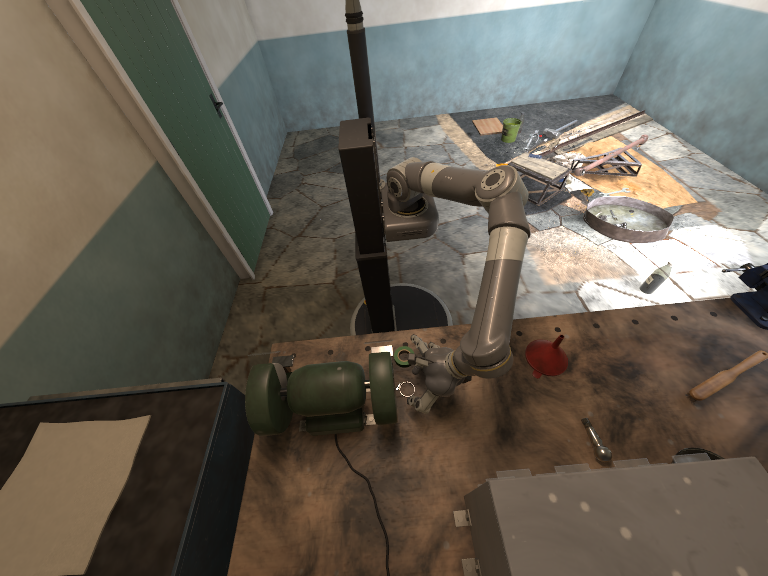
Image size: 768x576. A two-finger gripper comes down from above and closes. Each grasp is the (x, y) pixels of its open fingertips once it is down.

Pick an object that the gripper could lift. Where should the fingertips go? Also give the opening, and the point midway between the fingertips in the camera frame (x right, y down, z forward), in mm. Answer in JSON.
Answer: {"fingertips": [[366, 385], [397, 382]], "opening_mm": 71, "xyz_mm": [-4, 218, 672]}

